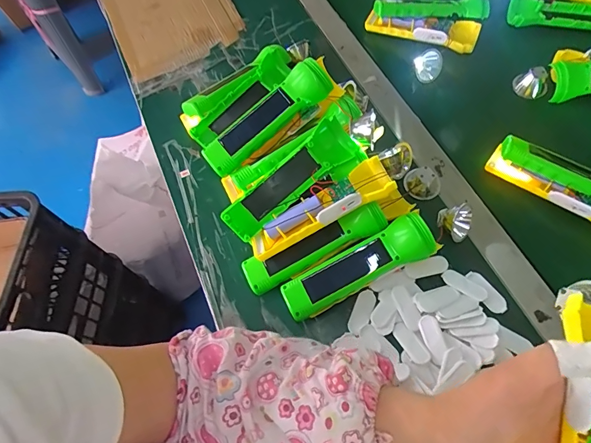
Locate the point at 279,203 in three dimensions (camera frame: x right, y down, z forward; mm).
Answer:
(-16, -19, 422)

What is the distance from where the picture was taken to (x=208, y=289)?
17.81 inches

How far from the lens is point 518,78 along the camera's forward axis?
20.60 inches

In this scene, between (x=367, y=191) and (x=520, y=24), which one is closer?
(x=367, y=191)

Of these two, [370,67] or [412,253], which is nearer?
[412,253]

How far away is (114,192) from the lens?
0.82 m

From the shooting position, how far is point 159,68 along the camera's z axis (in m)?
0.65

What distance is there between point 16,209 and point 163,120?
28.0cm

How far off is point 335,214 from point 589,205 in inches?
11.18

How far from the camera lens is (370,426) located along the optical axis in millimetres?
254

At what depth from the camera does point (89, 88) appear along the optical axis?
1.65 m

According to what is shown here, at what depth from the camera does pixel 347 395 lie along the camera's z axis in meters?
0.26

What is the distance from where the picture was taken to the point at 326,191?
40.8 cm

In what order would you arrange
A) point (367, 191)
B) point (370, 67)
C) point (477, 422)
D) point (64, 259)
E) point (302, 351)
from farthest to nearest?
1. point (64, 259)
2. point (370, 67)
3. point (367, 191)
4. point (302, 351)
5. point (477, 422)

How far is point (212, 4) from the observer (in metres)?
0.57

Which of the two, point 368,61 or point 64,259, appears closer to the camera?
point 368,61

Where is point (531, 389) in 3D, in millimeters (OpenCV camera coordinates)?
(134, 95, 216)

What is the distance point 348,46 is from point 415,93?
4.81 inches

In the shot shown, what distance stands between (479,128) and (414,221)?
0.27 meters

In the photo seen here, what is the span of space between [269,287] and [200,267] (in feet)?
0.31

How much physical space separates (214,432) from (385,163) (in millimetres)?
294

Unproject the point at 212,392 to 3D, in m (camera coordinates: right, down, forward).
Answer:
(-0.064, 0.134, 0.310)

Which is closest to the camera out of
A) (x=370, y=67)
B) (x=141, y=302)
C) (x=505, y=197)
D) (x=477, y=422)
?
(x=477, y=422)
